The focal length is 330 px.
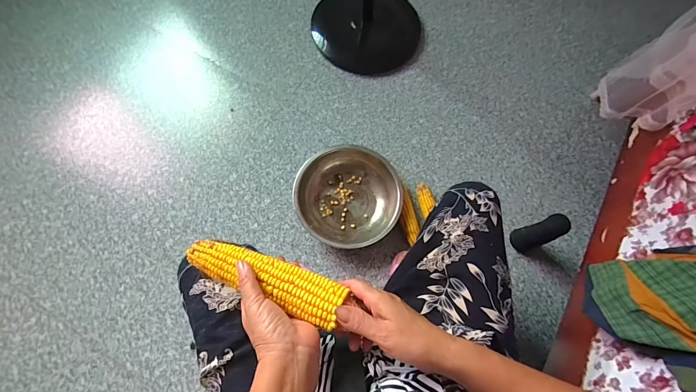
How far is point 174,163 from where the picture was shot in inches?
37.64

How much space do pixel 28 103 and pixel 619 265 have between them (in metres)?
1.580

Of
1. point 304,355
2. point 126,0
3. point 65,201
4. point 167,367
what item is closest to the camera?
point 304,355

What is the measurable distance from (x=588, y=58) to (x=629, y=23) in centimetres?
25.3

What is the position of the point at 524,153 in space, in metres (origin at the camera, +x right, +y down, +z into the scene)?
(0.549, -0.131, 1.018)

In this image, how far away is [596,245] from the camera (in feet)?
2.395

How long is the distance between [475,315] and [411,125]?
0.687 m

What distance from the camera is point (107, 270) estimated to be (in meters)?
0.852

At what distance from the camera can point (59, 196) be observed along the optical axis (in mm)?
919

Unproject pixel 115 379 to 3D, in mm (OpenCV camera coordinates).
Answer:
(-544, 431, 767)

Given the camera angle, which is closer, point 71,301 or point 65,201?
point 71,301

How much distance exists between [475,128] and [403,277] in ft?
2.265

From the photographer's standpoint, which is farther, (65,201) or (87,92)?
(87,92)

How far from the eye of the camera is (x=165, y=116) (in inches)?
39.74

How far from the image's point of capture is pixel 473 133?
1035mm

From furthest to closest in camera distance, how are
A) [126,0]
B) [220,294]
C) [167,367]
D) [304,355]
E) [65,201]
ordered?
[126,0] > [65,201] > [167,367] > [220,294] > [304,355]

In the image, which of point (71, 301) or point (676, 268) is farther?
point (71, 301)

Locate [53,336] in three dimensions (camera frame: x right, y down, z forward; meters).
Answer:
(-0.718, 0.341, 0.796)

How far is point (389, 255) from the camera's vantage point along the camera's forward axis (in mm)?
882

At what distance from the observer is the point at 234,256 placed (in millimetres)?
368

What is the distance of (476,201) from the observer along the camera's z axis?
527mm

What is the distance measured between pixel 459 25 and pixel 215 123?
0.915 m

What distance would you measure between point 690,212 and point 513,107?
0.608 meters
